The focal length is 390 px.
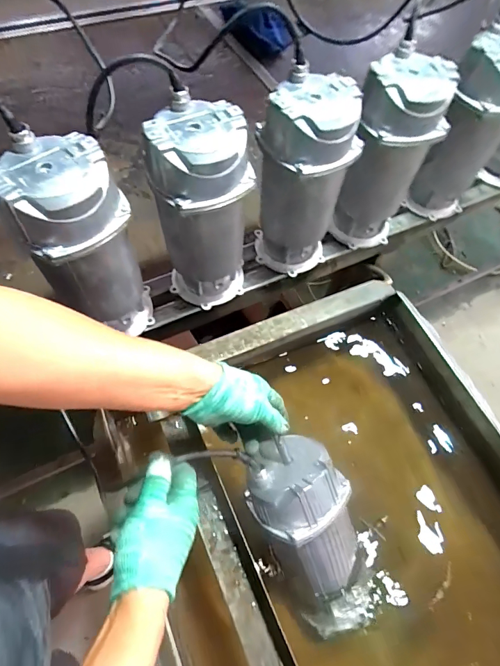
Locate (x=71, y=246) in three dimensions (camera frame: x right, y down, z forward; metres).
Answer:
(-0.200, -0.097, 0.436)

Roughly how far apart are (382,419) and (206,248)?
0.516m

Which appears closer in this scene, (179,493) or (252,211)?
(179,493)

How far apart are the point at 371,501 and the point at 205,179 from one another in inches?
26.45

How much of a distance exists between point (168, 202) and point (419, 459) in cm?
66.0

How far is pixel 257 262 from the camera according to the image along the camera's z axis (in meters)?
0.737

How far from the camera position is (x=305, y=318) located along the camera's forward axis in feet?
2.259

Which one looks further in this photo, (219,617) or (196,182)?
(219,617)

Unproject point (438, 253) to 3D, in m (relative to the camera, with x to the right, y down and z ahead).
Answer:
(0.897, -0.381, 1.840)

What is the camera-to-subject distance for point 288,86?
49.6 centimetres

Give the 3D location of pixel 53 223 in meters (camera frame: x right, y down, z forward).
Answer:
(-0.207, -0.115, 0.409)

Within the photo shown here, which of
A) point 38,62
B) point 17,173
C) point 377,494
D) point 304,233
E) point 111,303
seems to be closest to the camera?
point 17,173

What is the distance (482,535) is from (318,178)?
67.5 cm

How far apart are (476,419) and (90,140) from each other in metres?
0.704

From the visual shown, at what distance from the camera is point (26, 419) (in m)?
1.265

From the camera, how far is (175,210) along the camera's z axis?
47.6cm

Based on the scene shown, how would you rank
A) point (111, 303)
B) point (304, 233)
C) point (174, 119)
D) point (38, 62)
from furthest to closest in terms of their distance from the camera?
point (38, 62) > point (304, 233) > point (111, 303) > point (174, 119)

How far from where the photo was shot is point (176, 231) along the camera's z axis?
1.674 ft

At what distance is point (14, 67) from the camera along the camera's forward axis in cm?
106.5

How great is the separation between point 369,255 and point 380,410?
0.324m

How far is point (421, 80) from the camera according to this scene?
0.526 m

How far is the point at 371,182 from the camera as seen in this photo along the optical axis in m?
0.633
